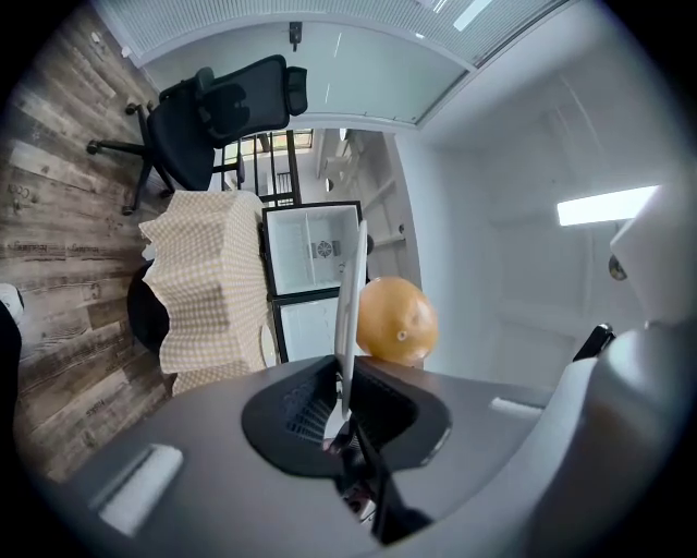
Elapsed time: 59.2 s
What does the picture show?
A sideways wide-angle view of a room from a gripper camera, with a round orange object, a checked tablecloth and a black office chair.
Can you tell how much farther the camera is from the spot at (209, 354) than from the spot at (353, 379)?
0.23 m
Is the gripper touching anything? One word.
Unclear
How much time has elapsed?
The elapsed time is 59.2 s.
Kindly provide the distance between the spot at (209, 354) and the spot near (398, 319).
0.47 m
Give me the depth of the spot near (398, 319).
0.11 m
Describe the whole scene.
A wide-angle view, turned on its side, shows a white room with a wood-look floor and a bright ceiling light. There is a black office chair, a table with a yellow and white checked cloth, and two open white bins with dark rims. A dark gripper is in the foreground, with a thin white object and a round orange object near it.
